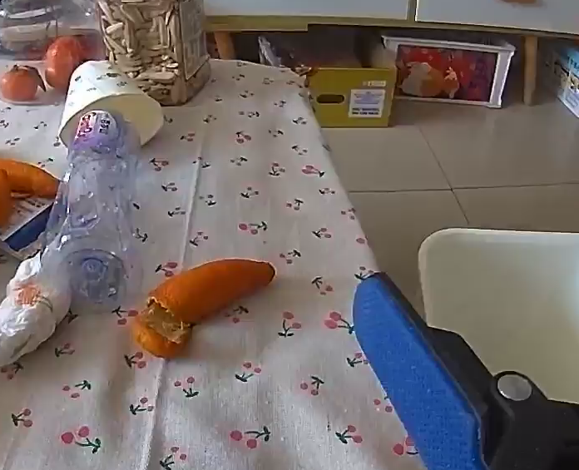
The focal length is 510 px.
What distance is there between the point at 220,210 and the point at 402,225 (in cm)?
55.0

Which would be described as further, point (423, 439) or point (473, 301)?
point (473, 301)

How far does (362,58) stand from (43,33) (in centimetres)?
91.5

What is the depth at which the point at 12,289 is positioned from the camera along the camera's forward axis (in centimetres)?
25.1

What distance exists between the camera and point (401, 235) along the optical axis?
0.831 meters

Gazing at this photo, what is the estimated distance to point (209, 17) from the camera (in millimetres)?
956

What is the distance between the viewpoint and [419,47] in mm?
1089

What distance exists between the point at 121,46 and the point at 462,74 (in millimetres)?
929

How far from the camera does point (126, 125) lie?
0.348 metres

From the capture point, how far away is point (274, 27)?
0.986 meters

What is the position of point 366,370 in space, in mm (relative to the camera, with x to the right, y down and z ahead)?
(44, 73, 270)

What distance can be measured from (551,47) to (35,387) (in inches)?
56.94

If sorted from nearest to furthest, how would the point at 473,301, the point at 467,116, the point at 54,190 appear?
the point at 54,190 → the point at 473,301 → the point at 467,116

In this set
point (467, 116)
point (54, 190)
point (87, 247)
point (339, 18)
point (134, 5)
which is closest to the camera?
point (87, 247)

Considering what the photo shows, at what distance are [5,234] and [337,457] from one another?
23.9 centimetres

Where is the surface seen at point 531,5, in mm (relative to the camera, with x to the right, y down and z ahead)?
(586, -470, 997)

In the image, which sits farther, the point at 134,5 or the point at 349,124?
the point at 349,124

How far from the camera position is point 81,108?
1.171 ft

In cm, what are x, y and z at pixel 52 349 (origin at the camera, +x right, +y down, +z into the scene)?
(-12.3, 6.7, 25.4)

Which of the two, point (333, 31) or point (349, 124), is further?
point (333, 31)

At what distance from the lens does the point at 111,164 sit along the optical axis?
29.7 cm

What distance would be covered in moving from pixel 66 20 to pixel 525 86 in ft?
3.699

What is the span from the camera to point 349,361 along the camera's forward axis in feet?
0.898
